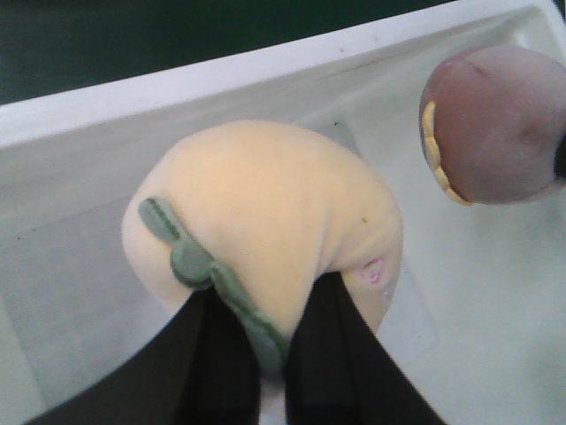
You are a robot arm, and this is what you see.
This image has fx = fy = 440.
Q: How far from the camera would you say the ball at (500, 125) is (inches)? No need to be exact. Format: JSON
A: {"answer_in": 7}
Q: Which sits in front relative to the camera, the spot at pixel (242, 289) or the spot at pixel (192, 129)? Format: JSON
A: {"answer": "spot at pixel (242, 289)"}
Q: which one is more distant the spot at pixel (508, 236) or the spot at pixel (189, 103)
Format: JSON
A: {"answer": "spot at pixel (508, 236)"}
Q: How far from the camera would you say the spot at pixel (363, 373) is (inches)? No need to be exact. Format: JSON
A: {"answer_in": 3}
